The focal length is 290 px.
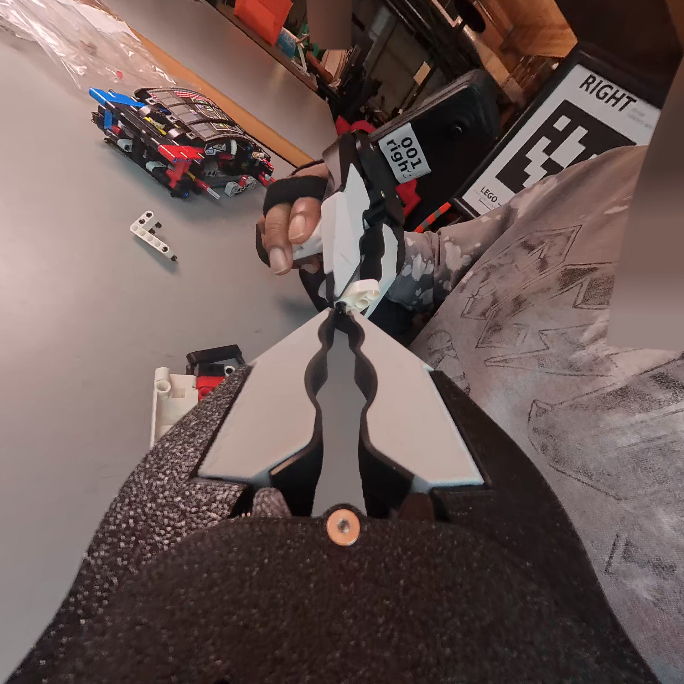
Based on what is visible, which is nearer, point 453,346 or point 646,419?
point 646,419

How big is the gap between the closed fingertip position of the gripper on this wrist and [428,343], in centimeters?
19.7

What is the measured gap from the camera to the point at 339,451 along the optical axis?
22.8 cm

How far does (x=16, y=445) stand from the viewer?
0.423ft

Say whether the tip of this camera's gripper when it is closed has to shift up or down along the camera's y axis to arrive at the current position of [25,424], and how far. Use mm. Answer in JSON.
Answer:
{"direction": "down", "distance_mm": 53}

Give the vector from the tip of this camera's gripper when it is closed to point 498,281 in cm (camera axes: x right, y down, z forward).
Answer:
(15.9, -4.7, 13.9)

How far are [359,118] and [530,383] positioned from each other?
500.7 centimetres

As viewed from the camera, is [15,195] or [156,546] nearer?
[156,546]

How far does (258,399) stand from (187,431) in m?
0.019

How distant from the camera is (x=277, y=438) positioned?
7.2 cm

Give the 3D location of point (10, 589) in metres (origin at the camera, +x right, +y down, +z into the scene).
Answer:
(-0.122, 0.091, 0.106)

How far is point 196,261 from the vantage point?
0.875ft

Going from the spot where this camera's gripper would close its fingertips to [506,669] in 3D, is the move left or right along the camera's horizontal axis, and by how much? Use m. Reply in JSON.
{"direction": "right", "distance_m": 0.022}

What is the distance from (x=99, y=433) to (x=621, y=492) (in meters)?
0.293

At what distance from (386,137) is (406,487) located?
0.811 feet

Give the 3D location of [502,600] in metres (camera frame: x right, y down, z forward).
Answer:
(0.024, 0.039, 0.043)

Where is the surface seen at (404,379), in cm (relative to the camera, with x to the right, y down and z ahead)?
(2.0, 1.2, 9.2)

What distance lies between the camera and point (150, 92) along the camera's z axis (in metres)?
0.291

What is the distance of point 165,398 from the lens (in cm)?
16.2

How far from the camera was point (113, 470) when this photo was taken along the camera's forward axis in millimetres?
143

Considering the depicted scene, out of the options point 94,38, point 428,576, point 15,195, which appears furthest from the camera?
point 94,38

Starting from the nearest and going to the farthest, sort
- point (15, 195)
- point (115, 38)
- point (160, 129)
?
point (15, 195) → point (160, 129) → point (115, 38)

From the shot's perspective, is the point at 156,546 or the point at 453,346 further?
the point at 453,346

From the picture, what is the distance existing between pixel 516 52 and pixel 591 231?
666.4cm

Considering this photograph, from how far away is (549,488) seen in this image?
62 millimetres

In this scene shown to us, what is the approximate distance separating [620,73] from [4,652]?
87.2 cm

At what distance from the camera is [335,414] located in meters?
0.249
